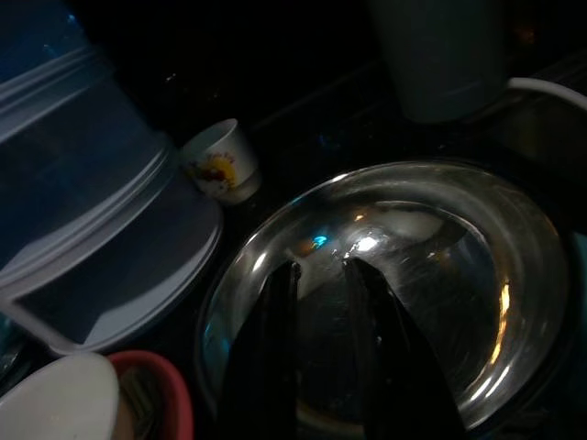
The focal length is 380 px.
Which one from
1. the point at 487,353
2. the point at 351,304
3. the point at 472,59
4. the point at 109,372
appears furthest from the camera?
the point at 472,59

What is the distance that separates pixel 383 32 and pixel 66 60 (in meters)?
0.279

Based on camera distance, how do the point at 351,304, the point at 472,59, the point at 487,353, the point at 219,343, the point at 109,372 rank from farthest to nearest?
1. the point at 472,59
2. the point at 109,372
3. the point at 219,343
4. the point at 487,353
5. the point at 351,304

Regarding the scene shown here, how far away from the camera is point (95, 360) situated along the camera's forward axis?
257 millimetres

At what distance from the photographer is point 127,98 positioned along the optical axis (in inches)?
16.22

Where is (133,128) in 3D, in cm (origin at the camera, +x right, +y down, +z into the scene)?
(-18.7, -10.2, 42.3)

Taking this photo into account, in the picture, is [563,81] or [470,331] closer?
[470,331]

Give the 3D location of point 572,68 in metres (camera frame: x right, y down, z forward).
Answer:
(0.300, -0.163, 0.404)

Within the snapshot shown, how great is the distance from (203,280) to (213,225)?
65mm

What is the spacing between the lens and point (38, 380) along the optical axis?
0.898 ft

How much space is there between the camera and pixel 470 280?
173mm

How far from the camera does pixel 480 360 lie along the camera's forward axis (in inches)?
5.71

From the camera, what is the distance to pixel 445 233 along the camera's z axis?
192 mm

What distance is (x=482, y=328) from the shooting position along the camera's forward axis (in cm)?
15.6

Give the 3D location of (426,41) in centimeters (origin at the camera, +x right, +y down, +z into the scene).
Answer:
(11.8, -16.2, 34.2)

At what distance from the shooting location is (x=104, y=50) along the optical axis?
0.339m

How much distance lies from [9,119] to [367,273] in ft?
0.923

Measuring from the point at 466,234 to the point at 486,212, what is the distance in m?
0.014

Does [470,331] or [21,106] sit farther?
[21,106]

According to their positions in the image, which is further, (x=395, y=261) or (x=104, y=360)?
(x=104, y=360)

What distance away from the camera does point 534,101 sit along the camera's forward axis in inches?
15.97

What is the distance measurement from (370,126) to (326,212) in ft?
0.846

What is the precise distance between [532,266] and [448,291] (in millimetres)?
36
